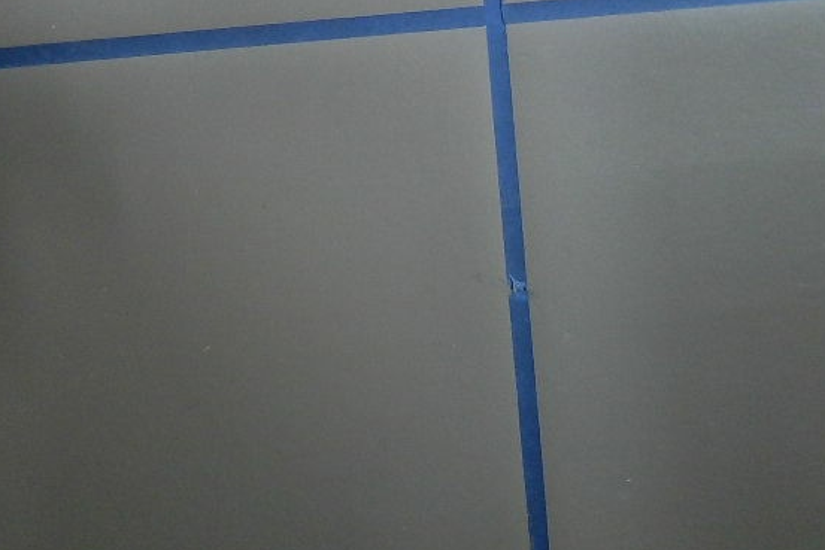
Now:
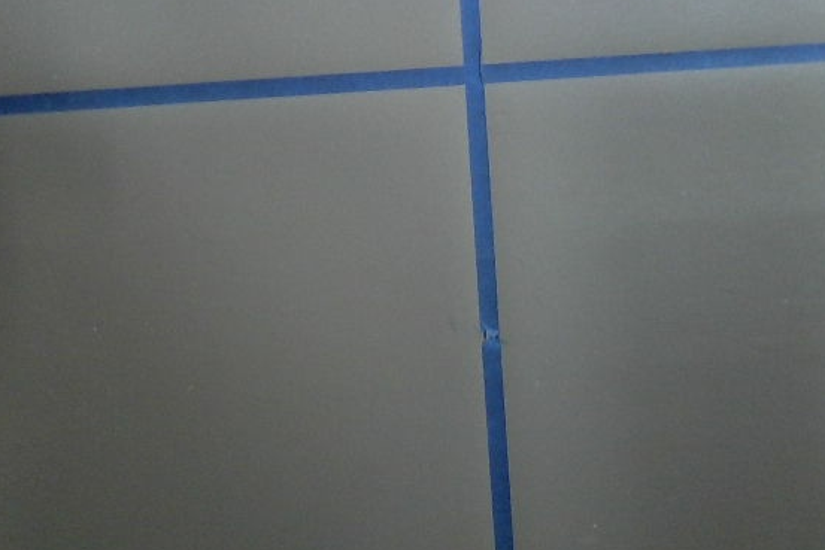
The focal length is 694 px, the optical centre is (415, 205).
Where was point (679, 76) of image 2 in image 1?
[710, 12]
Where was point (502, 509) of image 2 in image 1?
[532, 466]
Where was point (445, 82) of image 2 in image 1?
[464, 24]
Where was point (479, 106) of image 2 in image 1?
[501, 48]
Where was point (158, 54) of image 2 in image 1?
[162, 0]
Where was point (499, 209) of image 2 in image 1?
[523, 156]
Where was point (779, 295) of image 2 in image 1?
[816, 239]
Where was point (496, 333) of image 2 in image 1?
[523, 284]
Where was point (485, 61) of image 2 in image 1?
[507, 1]
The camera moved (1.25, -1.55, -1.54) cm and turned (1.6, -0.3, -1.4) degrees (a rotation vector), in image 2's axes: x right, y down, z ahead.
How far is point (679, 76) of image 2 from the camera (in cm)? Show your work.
Match in image 1: (710, 12)
Lens distortion: small
With the camera's turn undone = (710, 12) rotated by (-1.6, 0.3, 1.4) degrees = (717, 40)
Parallax in x = 717 − 679 = 38 px
Pixels from centre = 717 − 415 = 302 px
Depth = (focal length × move right − pixels from centre × move ahead) ÷ parallax = (694 × 1.25 − 302 × (-1.54)) ÷ 38 = (867.5 − (-465.08)) ÷ 38 = 1332.58 ÷ 38 = 35.1 cm
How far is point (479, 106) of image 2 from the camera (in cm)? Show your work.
Match in image 1: (501, 48)
Lens distortion: small
With the camera's turn undone = (501, 48) rotated by (-1.6, 0.3, 1.4) degrees = (508, 70)
Parallax in y = 70 − 106 = -36 px
Pixels from centre = 70 − 205 = -135 px
Depth = (focal length × move down − pixels from centre × move ahead) ÷ parallax = (694 × (-1.55) − (-135) × (-1.54)) ÷ (-36) = (-1075.7 − 207.9) ÷ (-36) = -1283.6 ÷ (-36) = 35.7 cm
